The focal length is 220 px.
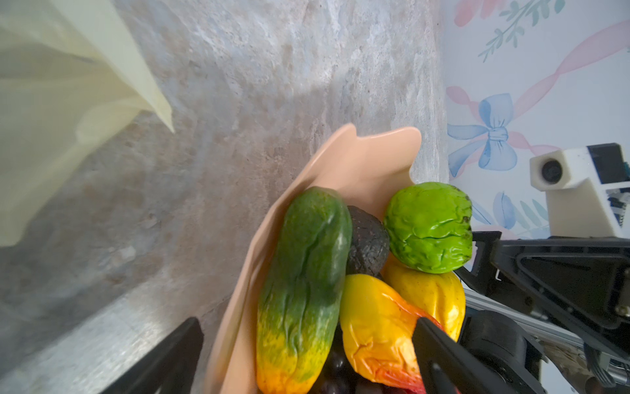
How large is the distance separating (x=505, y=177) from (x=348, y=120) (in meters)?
0.449

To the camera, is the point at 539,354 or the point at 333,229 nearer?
the point at 333,229

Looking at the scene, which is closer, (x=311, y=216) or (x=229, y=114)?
(x=311, y=216)

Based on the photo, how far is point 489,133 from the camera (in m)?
0.443

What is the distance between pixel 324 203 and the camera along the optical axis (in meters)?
0.103

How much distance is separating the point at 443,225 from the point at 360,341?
0.084 metres

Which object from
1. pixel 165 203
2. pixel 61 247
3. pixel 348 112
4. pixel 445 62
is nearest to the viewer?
pixel 61 247

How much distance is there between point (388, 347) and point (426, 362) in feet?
0.107

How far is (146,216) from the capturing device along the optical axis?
0.340 ft

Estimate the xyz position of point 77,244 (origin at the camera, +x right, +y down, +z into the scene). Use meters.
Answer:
(-0.094, 0.016, 0.089)

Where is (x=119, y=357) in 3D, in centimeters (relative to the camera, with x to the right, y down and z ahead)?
(-9.0, 6.9, 10.3)

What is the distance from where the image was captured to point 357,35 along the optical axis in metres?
0.209

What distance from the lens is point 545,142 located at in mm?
397

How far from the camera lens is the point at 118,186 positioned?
0.096 meters

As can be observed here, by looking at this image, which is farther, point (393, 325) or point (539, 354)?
point (539, 354)

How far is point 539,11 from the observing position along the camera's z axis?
340 millimetres

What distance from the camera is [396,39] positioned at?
263 mm

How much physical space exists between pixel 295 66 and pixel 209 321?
0.549 feet

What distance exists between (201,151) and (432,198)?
0.476 ft

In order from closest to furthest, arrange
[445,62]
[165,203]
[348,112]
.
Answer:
[165,203]
[348,112]
[445,62]

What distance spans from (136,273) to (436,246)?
0.550 ft

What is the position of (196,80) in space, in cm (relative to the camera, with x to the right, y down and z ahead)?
(-5.9, -5.8, 11.3)

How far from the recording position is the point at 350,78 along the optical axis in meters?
0.205
